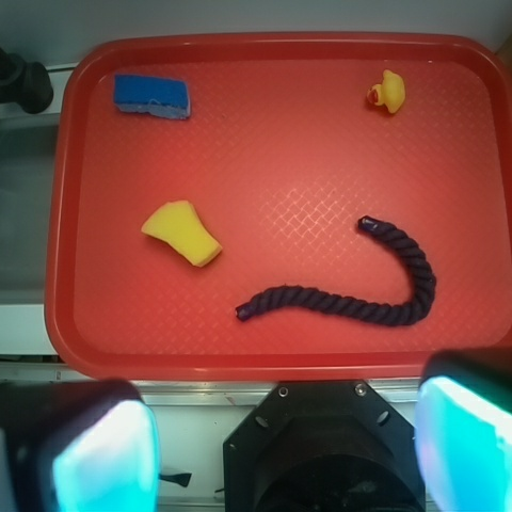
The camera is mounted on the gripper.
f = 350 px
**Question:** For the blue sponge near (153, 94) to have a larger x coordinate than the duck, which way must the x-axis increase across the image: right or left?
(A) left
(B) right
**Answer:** A

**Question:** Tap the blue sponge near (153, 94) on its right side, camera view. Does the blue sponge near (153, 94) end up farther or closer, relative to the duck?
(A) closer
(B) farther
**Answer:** B

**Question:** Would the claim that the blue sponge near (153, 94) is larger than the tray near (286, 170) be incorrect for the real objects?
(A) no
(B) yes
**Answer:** B

